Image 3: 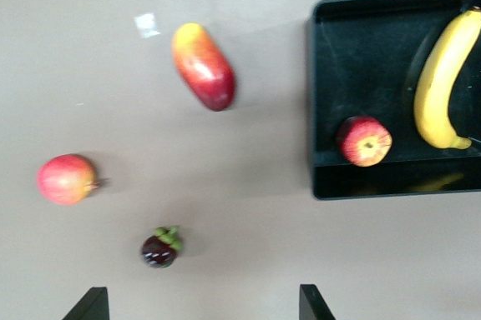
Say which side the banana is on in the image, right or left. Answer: Right
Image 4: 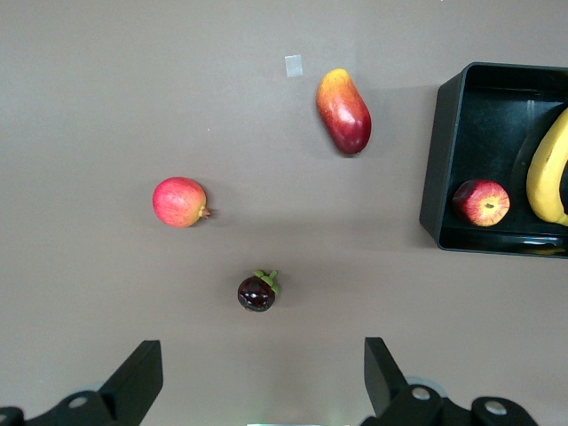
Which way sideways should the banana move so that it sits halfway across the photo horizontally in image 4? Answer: Left
